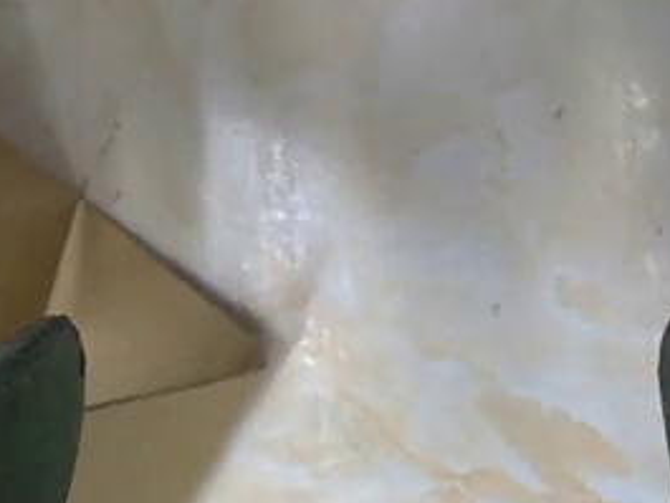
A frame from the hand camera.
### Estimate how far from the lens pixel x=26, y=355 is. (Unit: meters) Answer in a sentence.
The distance between the lens and pixel x=26, y=355 is 0.128 m.

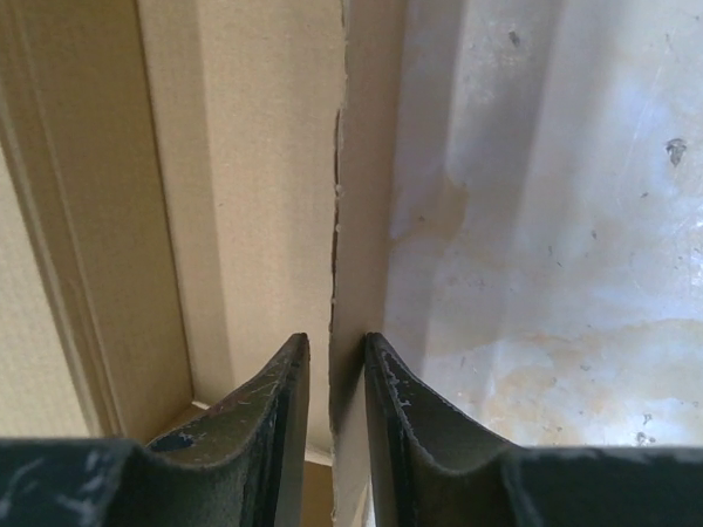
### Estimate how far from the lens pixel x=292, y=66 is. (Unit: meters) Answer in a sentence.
The distance between the lens and pixel x=292, y=66 is 0.145 m.

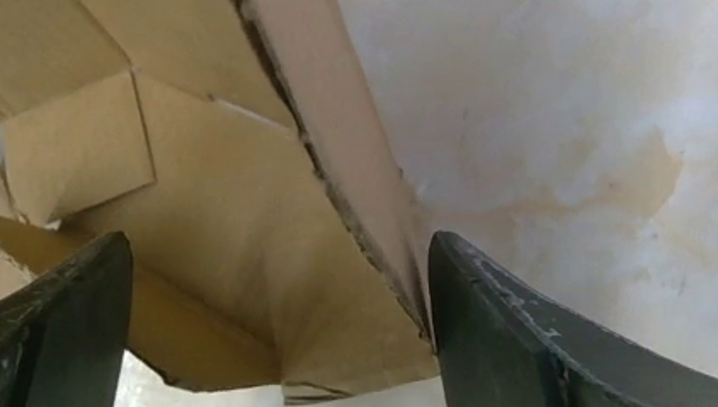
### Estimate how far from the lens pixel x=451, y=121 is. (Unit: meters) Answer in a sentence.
The distance between the lens and pixel x=451, y=121 is 0.187 m.

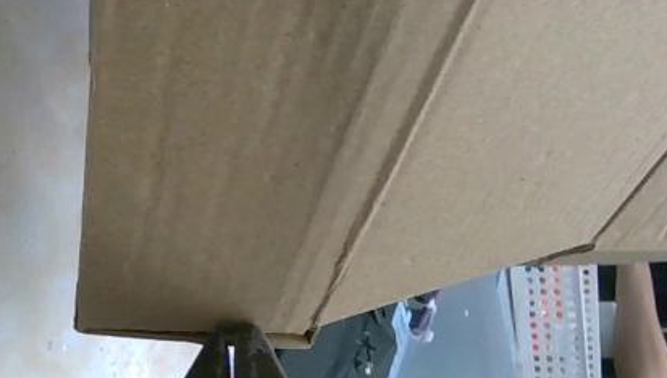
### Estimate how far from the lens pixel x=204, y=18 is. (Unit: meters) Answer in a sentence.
The distance between the lens and pixel x=204, y=18 is 0.091 m.

